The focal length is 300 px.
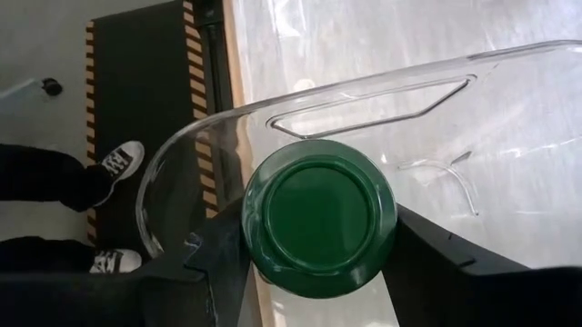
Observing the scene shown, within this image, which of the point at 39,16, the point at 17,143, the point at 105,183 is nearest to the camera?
the point at 105,183

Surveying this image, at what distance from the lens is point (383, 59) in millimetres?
219

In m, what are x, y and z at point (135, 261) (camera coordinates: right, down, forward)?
(-0.522, 0.332, 1.009)

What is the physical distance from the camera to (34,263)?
0.839m

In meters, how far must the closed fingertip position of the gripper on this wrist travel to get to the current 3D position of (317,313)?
0.108

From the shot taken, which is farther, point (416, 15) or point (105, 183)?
point (105, 183)

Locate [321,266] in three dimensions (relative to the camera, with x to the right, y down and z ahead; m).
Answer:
(0.009, 0.028, 0.082)

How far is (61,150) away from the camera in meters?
1.174

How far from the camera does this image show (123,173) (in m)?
1.070

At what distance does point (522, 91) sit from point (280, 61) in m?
0.171

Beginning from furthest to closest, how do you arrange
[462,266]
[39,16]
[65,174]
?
[39,16] > [65,174] > [462,266]

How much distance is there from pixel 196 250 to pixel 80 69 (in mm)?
1523

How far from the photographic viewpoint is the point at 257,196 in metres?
0.089

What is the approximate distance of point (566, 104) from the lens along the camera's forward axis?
0.198 m

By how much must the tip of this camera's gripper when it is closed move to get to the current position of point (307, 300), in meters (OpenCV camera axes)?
(0.001, 0.068, 0.079)

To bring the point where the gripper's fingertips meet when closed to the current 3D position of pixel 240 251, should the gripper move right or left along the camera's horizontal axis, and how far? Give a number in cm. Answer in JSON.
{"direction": "left", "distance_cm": 2.4}

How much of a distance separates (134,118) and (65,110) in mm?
323

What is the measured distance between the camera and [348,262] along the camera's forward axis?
0.268ft

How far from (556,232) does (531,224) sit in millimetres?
14

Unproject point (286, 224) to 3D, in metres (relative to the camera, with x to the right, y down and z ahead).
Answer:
(-0.001, 0.017, 0.085)

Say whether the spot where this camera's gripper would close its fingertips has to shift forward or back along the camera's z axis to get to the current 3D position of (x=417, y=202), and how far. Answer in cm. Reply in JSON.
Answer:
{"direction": "forward", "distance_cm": 8.5}

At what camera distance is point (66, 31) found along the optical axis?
1.307 m

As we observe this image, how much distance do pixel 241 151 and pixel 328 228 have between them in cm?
14.1

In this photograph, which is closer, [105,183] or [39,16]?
[105,183]

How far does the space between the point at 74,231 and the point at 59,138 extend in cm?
38.3

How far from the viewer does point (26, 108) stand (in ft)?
4.043

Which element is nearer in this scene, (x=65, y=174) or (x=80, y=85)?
(x=65, y=174)
